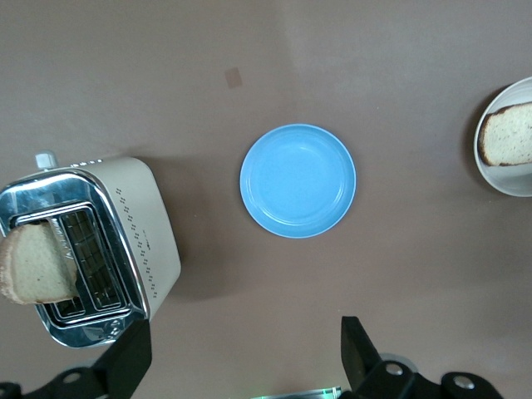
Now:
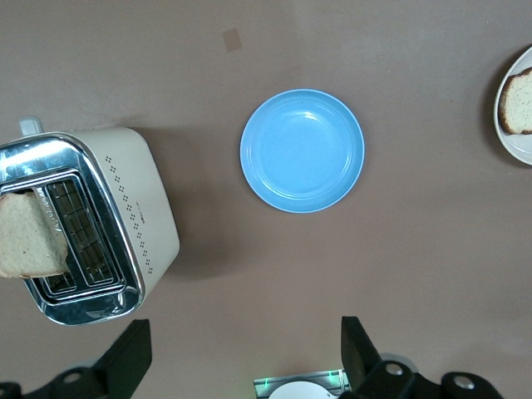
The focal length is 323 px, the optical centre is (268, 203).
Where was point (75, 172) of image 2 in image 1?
[88, 204]
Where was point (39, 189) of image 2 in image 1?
[54, 219]
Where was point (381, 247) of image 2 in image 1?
[372, 270]
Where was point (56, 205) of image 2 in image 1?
[68, 234]
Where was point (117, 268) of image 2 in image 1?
[125, 293]
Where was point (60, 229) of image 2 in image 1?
[72, 256]
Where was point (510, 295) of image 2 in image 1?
[494, 315]
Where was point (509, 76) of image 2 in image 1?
[486, 114]
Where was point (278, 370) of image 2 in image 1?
[275, 388]
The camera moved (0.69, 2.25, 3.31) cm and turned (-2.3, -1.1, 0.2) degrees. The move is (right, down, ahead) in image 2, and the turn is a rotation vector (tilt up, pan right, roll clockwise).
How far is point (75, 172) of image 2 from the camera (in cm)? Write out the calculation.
Same point in image 1: (88, 204)
Lens distortion: small
Corrected for the turn = (88, 204) rotated by (2.3, 1.1, -0.2) degrees = (96, 192)
Shift in x = 96 - 75 = 21 px
Pixels from centre = 96 - 268 = -172 px
Depth = (focal length * move right - pixels from centre * move ahead) / shift = (323 * 0.69 - (-172) * 3.31) / 21 = (222.87 - (-569.32)) / 21 = 792.19 / 21 = 37.7 cm
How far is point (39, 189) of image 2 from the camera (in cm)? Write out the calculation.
Same point in image 1: (54, 219)
Lens distortion: small
Corrected for the turn = (54, 219) rotated by (2.3, 1.1, -0.2) degrees = (63, 207)
Shift in x = 63 - 39 = 24 px
Pixels from centre = 63 - 268 = -205 px
Depth = (focal length * move right - pixels from centre * move ahead) / shift = (323 * 0.69 - (-205) * 3.31) / 24 = (222.87 - (-678.55)) / 24 = 901.42 / 24 = 37.6 cm
